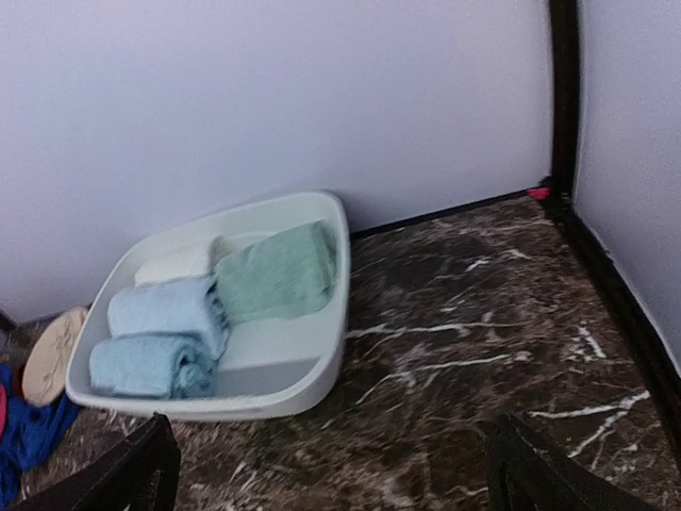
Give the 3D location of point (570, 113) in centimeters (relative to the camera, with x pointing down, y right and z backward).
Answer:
(-18.0, 30.2, -36.6)

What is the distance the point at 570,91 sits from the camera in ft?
1.137

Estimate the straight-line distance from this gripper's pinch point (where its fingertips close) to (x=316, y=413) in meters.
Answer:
0.250

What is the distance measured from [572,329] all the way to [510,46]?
1.044ft

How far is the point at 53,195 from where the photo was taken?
451mm

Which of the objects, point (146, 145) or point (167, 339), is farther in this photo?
point (146, 145)

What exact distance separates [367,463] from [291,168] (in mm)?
345

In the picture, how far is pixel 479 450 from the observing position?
9.89 inches

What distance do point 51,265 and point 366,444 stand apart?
0.633 meters

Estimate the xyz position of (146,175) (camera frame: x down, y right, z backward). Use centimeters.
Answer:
(-11.0, -25.0, -44.3)

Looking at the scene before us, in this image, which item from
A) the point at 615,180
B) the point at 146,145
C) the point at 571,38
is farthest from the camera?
the point at 146,145

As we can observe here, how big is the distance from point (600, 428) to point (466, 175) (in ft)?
1.144

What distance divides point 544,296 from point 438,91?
257mm

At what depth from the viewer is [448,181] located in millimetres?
465

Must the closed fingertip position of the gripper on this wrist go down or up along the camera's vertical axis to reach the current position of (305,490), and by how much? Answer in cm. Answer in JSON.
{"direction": "down", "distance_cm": 15.0}

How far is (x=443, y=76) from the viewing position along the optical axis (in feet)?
1.216

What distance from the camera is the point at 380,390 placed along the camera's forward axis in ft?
1.055

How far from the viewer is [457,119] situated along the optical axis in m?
0.406

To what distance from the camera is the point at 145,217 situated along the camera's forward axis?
490 mm

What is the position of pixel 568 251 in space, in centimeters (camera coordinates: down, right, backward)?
(-0.5, 27.0, -35.3)

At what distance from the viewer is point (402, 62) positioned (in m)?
0.360

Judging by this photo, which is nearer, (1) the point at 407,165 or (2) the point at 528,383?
(2) the point at 528,383

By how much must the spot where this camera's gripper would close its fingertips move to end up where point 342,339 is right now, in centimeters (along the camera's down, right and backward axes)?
(1.6, 0.9, -19.9)

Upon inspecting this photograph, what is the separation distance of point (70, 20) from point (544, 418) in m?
0.638

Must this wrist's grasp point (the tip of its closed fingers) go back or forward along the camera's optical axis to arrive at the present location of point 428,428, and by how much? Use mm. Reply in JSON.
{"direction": "forward", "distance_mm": 187}

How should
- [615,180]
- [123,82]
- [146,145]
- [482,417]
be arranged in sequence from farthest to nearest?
[146,145] > [123,82] > [615,180] > [482,417]

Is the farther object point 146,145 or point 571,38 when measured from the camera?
point 146,145
